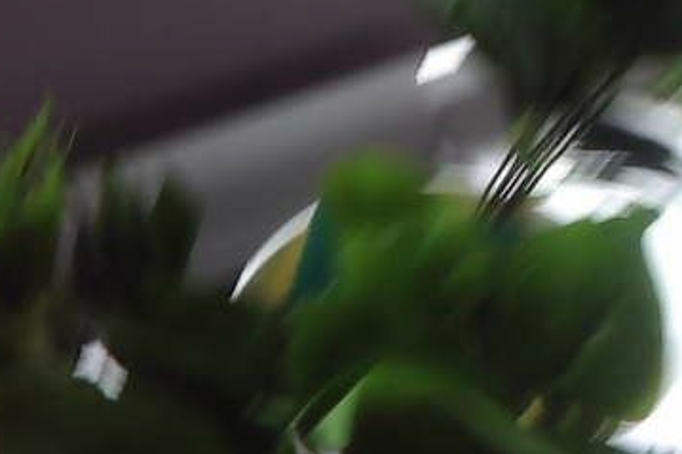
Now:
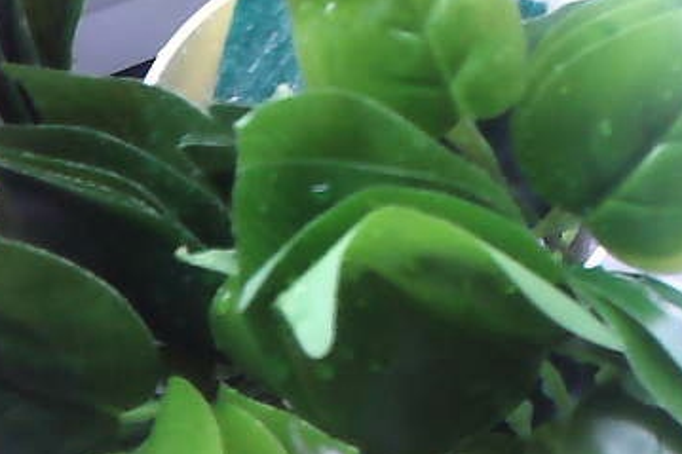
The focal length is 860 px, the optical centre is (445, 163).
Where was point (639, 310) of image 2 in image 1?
[575, 449]
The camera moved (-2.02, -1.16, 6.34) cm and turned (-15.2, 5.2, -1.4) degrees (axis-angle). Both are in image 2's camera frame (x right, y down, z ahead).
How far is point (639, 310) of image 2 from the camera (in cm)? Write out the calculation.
Same point in image 1: (575, 449)
Lens distortion: small
With the camera's turn undone = (575, 449) rotated by (15.2, -5.2, 1.4) degrees = (487, 211)
Disparity in x = 487 - 639 = -152 px
Pixels from centre = 487 - 445 = 42 px
Depth = (focal length × move right - pixels from centre × move ahead) / disparity = (860 × (-2.02) - 42 × 6.34) / (-152) = (-1737.2 - 266.28) / (-152) = -2003.48 / (-152) = 13.2 cm
